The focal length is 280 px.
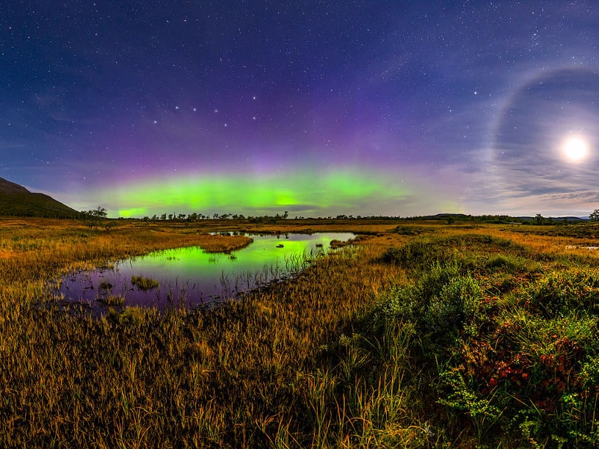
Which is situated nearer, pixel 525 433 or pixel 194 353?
pixel 525 433

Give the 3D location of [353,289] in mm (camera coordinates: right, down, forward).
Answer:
(2268, 2666, 11113)

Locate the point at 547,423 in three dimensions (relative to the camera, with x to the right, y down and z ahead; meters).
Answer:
(3.24, 2.60, 3.34)

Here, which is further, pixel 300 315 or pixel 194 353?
pixel 300 315

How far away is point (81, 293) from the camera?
12561 mm

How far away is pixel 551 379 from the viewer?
364 cm

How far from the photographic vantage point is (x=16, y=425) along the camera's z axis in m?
4.49

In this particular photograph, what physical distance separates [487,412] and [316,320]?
4914 millimetres

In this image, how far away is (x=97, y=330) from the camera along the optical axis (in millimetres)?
8391

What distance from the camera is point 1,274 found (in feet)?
49.7

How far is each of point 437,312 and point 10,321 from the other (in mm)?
11819

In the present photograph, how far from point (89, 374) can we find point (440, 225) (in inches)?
3102

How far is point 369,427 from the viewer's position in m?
3.64

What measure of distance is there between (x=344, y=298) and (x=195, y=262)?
1366cm

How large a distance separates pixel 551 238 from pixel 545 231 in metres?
17.5

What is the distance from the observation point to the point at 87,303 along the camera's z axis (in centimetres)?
1110

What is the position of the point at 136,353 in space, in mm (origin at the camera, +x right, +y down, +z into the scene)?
(-3616, 2931, 6641)

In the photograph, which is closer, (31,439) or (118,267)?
(31,439)

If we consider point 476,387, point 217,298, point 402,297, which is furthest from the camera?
point 217,298

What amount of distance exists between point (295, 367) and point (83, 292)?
11455mm

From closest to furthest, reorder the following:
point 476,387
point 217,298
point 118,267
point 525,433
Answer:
point 525,433, point 476,387, point 217,298, point 118,267

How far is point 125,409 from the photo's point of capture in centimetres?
467

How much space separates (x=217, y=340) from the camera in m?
7.24
